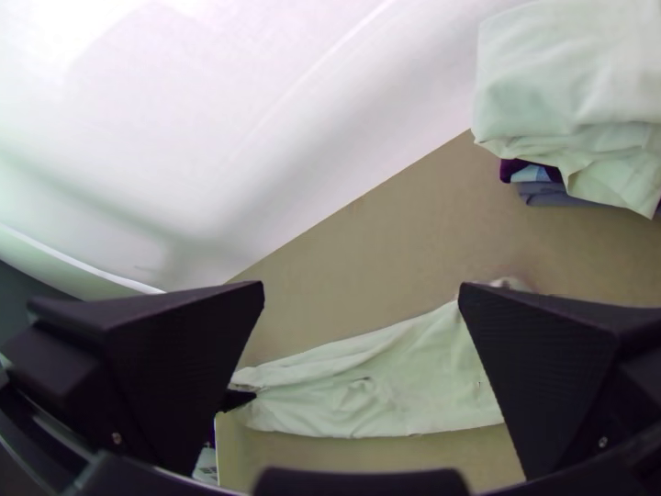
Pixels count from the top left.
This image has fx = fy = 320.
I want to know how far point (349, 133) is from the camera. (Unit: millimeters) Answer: around 530 millimeters
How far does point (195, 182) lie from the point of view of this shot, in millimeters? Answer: around 628 millimeters
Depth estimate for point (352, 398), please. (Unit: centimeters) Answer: around 44.3 centimeters
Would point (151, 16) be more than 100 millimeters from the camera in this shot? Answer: yes
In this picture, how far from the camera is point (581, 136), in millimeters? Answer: around 190 millimeters
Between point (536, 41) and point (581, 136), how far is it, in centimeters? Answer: around 9.7 centimeters
